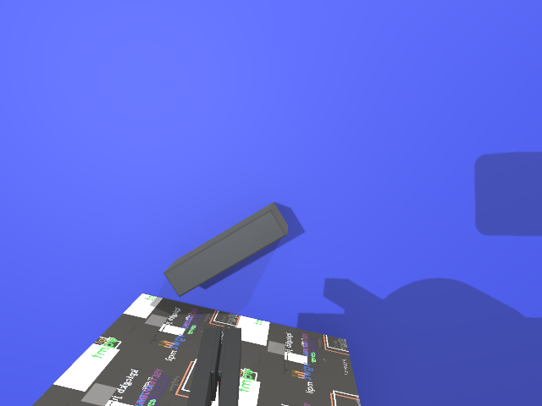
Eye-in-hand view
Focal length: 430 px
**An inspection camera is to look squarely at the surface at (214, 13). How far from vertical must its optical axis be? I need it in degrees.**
~0°

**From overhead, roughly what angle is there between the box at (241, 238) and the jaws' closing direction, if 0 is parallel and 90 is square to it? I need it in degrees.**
~32°

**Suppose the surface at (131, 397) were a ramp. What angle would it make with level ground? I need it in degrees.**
~90°

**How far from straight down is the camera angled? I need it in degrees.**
~10°

